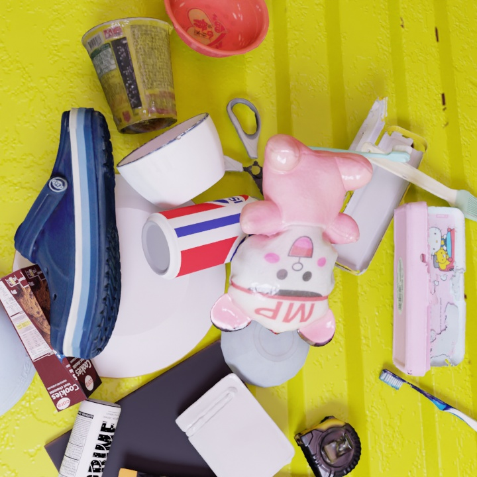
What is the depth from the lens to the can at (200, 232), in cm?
66.2
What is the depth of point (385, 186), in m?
0.700
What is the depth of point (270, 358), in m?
0.667
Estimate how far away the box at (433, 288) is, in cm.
72.7
